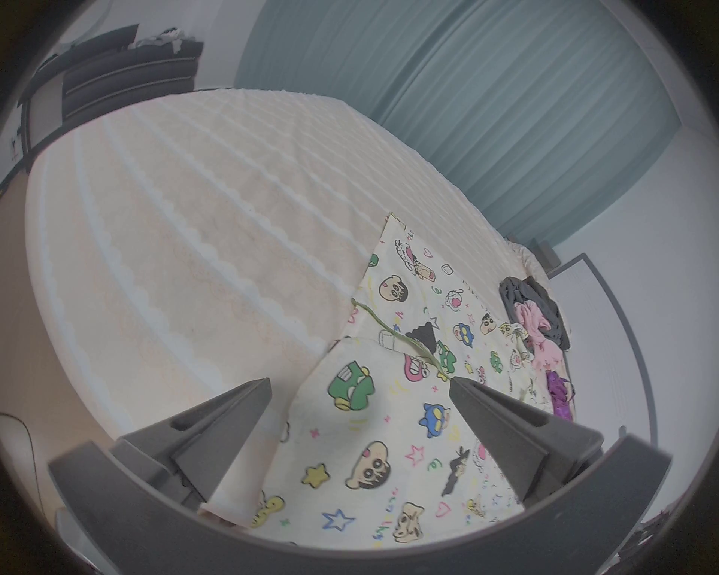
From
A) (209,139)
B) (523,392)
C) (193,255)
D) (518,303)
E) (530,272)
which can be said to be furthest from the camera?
(530,272)

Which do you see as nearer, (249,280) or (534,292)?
(249,280)

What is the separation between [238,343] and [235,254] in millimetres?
90

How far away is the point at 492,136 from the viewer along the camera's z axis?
3.097 feet

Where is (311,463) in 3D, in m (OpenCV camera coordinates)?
(-0.036, 0.136, 0.116)

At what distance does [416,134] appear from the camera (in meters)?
1.132

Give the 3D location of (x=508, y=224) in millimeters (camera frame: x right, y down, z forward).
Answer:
(1259, -526, 1340)

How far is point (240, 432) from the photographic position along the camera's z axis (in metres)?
0.060

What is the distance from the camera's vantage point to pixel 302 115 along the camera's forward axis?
0.471 meters

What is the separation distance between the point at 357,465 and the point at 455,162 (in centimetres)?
163.2

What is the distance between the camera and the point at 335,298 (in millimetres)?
212

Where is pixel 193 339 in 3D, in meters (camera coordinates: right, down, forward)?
(-0.127, 0.040, 0.120)

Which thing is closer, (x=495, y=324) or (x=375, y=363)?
(x=375, y=363)

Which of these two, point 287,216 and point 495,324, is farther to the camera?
point 495,324

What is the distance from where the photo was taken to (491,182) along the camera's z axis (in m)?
1.154

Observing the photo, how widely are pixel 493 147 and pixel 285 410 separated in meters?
1.685

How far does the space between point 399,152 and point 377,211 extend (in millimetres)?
607

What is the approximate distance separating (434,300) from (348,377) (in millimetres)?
198

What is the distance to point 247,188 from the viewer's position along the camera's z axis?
0.222 metres

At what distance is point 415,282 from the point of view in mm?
286

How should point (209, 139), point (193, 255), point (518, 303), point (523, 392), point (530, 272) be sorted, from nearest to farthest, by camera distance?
point (193, 255) → point (209, 139) → point (523, 392) → point (518, 303) → point (530, 272)

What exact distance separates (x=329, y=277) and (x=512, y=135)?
1.618 meters

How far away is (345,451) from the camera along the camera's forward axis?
131 millimetres
